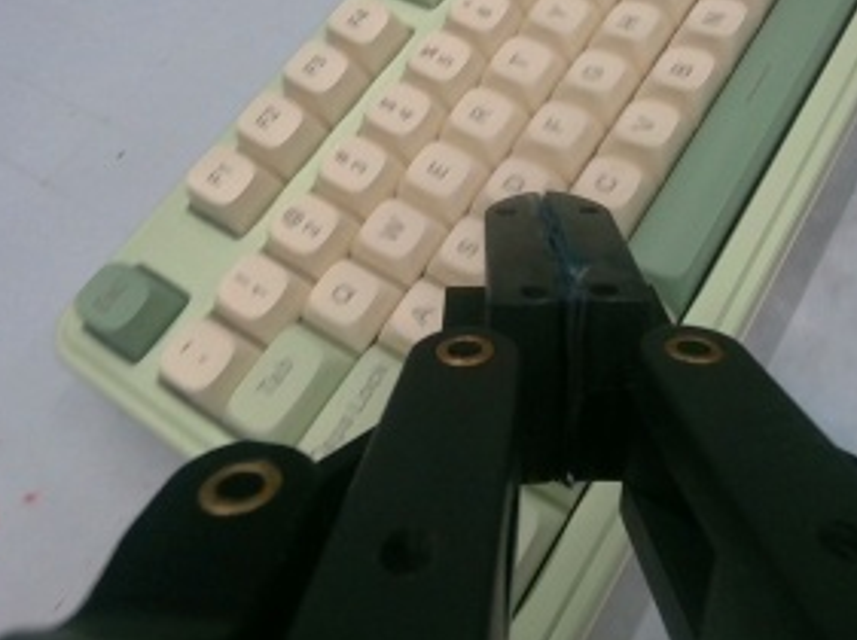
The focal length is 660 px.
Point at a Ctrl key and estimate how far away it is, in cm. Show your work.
Position in the image: (132, 303)
Edges: (98, 339), (153, 274)
Apparent size = sqrt((153 - 98)^2 + (339 - 274)^2) = 85 px
Physical size: about 1.9 cm
Distance = focal length * physical size / apparent size = 660 * 1.9 / 85 = 14.8 cm
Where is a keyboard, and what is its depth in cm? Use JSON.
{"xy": [629, 68], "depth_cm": 16.6}
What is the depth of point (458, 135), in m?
0.164
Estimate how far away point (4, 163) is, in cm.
23.6
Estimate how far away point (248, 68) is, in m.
0.235
